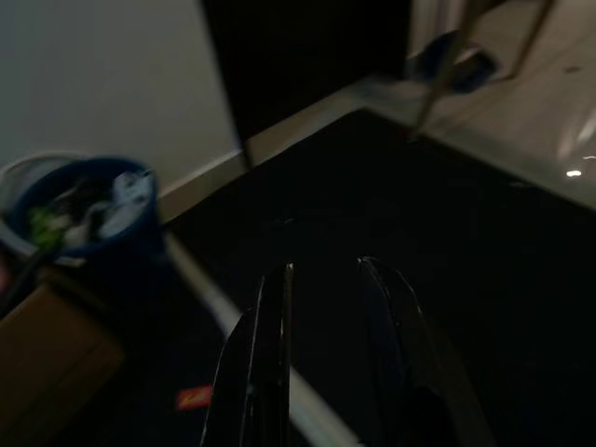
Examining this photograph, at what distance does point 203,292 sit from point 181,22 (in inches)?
26.23

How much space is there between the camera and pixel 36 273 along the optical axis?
702 mm

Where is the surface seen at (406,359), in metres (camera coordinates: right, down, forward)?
(0.020, 0.026, 0.071)

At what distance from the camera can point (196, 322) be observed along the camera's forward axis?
3.058 feet

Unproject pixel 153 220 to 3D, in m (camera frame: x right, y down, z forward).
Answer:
(-0.338, 0.000, 0.879)

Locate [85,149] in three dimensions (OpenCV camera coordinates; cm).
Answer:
(-52.6, -17.4, 93.2)

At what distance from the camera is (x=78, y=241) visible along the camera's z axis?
0.817 metres

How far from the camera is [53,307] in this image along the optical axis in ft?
2.280

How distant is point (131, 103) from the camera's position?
3.090ft

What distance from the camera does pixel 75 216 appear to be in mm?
850

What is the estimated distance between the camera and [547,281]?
886 millimetres

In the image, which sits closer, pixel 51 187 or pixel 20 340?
pixel 20 340

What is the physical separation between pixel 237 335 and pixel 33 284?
78.8 cm

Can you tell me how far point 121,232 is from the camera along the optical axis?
789mm

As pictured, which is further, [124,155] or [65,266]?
[124,155]

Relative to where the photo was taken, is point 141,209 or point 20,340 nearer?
point 20,340

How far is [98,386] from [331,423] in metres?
0.532

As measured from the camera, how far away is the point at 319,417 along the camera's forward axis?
744 mm

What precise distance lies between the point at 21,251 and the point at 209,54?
0.635 meters

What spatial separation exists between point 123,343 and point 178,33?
760mm

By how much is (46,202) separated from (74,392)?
1.384ft
